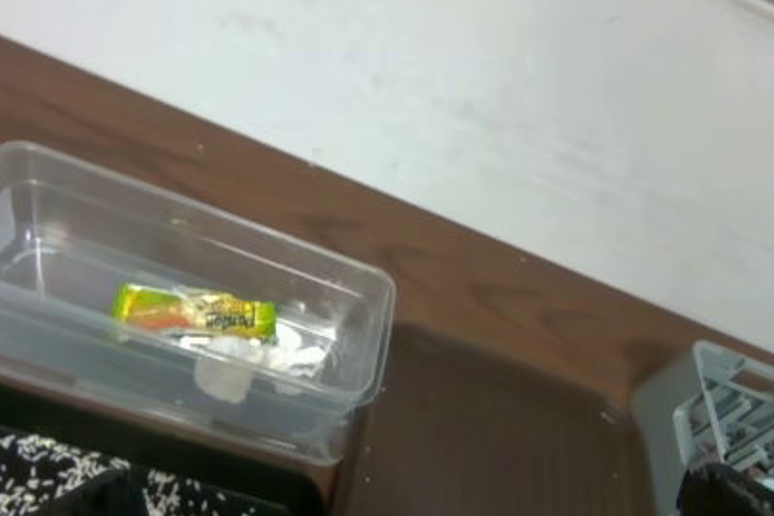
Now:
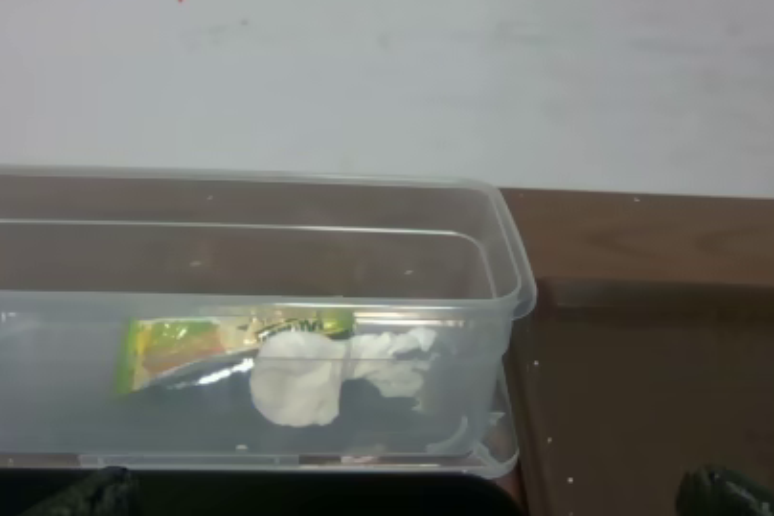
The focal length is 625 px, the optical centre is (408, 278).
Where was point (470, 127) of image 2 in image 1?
[422, 164]
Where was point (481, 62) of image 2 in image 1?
[447, 124]
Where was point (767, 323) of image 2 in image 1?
[546, 402]
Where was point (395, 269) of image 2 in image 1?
[315, 298]
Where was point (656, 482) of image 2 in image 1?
[415, 494]
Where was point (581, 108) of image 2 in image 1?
[509, 183]
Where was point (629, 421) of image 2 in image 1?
[420, 449]
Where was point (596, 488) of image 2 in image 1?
[380, 488]
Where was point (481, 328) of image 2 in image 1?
[339, 402]
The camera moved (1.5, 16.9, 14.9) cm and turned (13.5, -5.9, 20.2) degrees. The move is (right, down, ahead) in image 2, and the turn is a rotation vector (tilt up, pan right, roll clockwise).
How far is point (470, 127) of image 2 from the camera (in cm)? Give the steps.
Match in image 1: (422, 164)
Lens distortion: small
Corrected for the turn = (422, 164) rotated by (-13.5, 5.9, -20.2) degrees = (471, 300)
Disparity in y = 300 - 127 = 173 px
Pixels from centre = 300 - 278 = 22 px
Depth = (focal length × move down - pixels from centre × move ahead) / disparity = (625 × 16.9 - 22 × 14.9) / 173 = (10562.5 - 327.8) / 173 = 10234.7 / 173 = 59.2 cm
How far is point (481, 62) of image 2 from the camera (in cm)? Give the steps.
Match in image 1: (447, 124)
Lens distortion: small
Corrected for the turn = (447, 124) rotated by (-13.5, 5.9, -20.2) degrees = (480, 256)
Disparity in y = 256 - 62 = 194 px
Pixels from centre = 256 - 278 = -22 px
Depth = (focal length × move down - pixels from centre × move ahead) / disparity = (625 × 16.9 - (-22) × 14.9) / 194 = (10562.5 - (-327.8)) / 194 = 10890.3 / 194 = 56.1 cm
